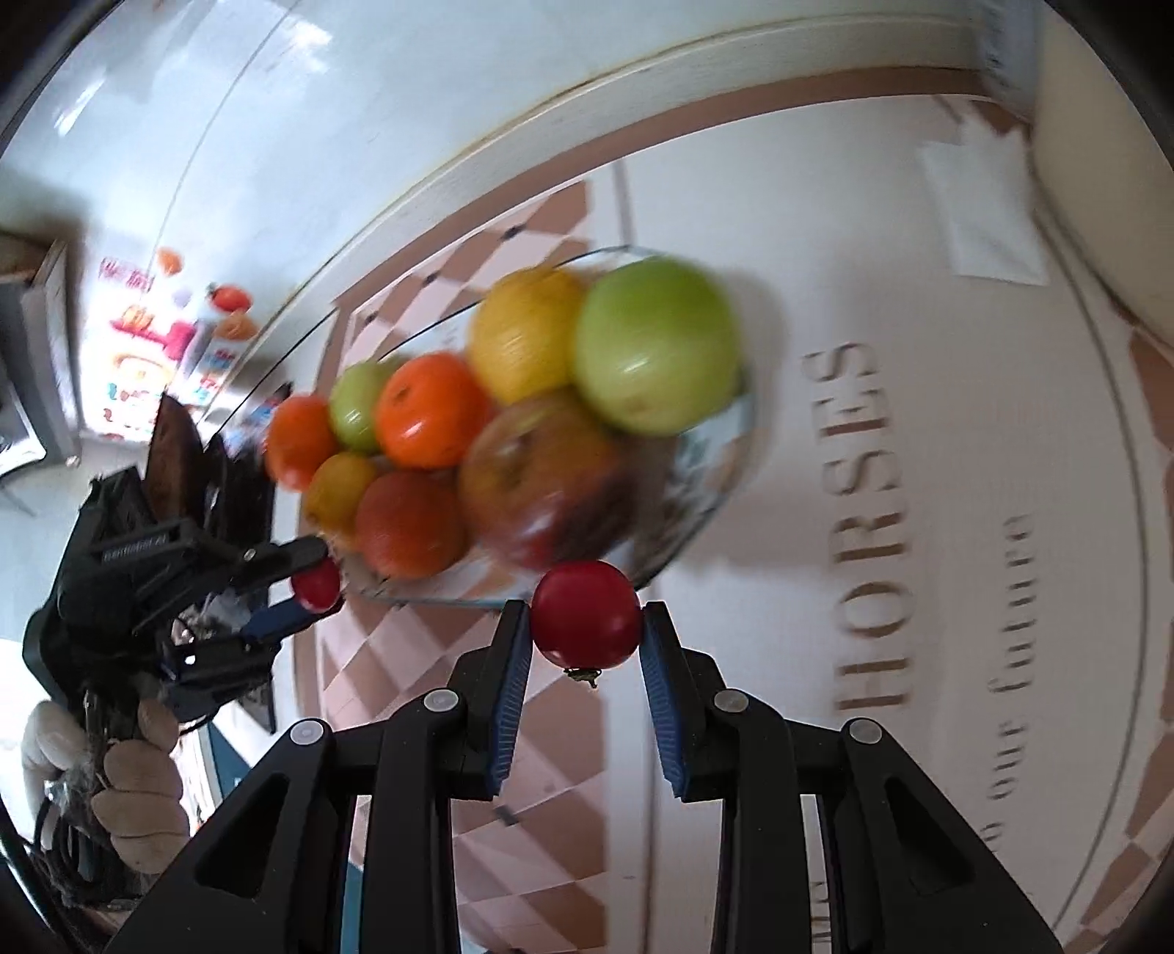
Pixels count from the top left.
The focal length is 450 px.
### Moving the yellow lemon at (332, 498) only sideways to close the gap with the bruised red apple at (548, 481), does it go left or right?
right

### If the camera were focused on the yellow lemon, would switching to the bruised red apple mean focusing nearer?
yes

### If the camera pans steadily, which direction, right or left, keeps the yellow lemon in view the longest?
left

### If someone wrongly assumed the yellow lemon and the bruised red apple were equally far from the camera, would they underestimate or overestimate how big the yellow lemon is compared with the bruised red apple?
underestimate

